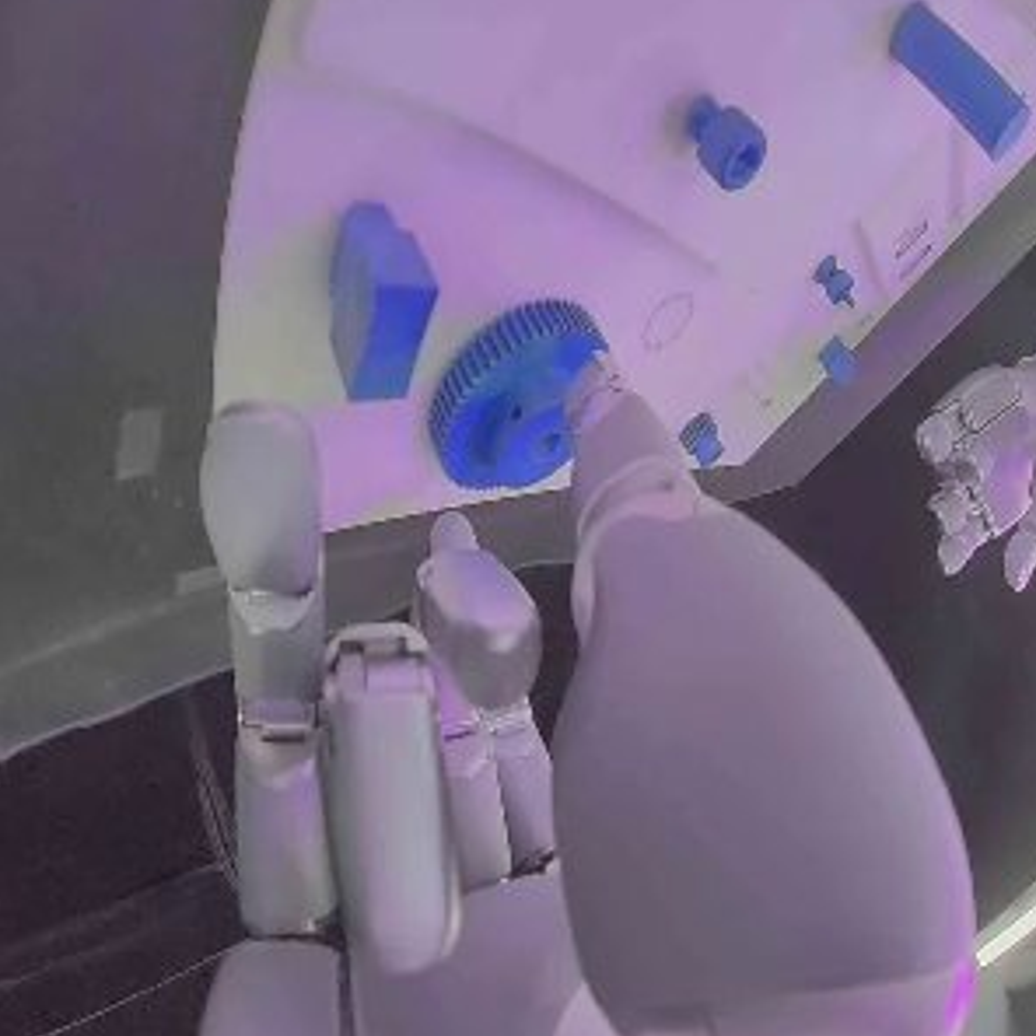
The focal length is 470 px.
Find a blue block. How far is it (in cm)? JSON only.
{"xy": [383, 292], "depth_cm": 6.5}
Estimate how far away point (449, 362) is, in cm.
12.2
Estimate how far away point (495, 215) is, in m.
0.09
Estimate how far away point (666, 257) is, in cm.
13.7
